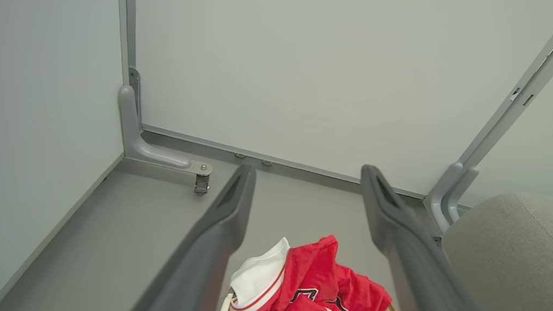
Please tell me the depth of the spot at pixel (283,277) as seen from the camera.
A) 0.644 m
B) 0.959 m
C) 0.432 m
C) 0.432 m
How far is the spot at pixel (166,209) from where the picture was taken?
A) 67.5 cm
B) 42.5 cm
A) 67.5 cm
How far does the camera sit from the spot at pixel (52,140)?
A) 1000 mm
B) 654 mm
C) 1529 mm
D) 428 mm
D) 428 mm
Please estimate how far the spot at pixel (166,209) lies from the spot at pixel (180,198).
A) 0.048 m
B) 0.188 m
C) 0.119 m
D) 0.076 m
A) 0.048 m
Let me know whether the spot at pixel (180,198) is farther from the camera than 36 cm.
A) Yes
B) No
A) Yes
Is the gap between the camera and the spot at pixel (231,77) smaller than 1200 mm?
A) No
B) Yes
B) Yes
